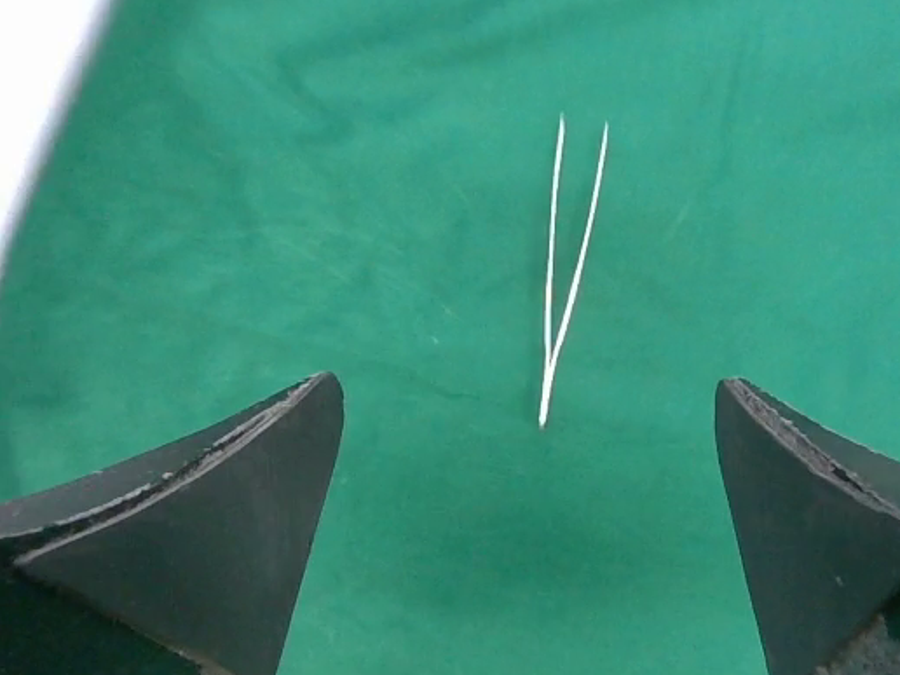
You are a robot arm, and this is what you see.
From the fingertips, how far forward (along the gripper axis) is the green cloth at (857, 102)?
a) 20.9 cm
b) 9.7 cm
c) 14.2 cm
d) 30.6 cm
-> a)
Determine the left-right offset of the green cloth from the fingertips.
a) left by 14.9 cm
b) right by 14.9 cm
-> b)
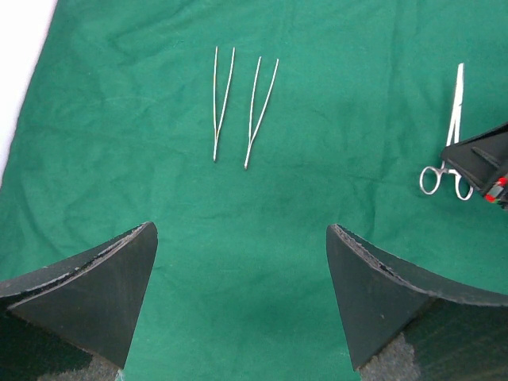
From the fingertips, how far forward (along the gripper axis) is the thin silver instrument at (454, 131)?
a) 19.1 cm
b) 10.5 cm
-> a)
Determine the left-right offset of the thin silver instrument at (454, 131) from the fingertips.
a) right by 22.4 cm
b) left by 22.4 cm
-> a)
